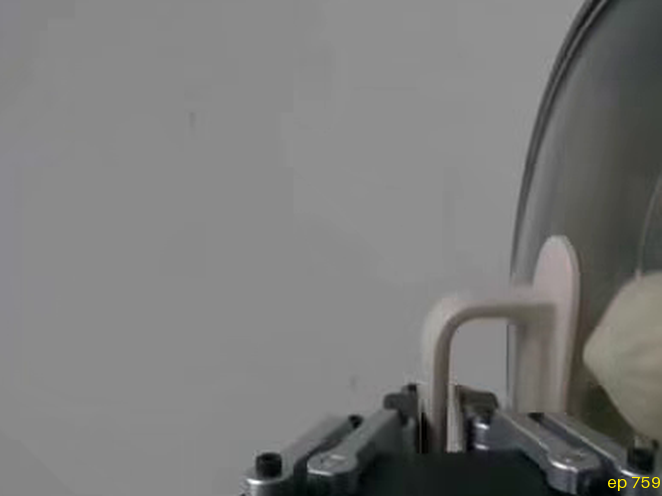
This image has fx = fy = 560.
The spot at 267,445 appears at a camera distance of 50.2cm.
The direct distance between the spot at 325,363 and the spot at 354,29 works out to 28.5cm.
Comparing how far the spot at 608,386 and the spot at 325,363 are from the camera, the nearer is the spot at 608,386.
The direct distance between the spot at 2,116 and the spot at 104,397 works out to 25.5cm.
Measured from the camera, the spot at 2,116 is 51.8cm away.
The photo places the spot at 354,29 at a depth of 47.5cm.
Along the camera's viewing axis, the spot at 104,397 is 51.6cm out.
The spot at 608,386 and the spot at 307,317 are 29.4cm apart.
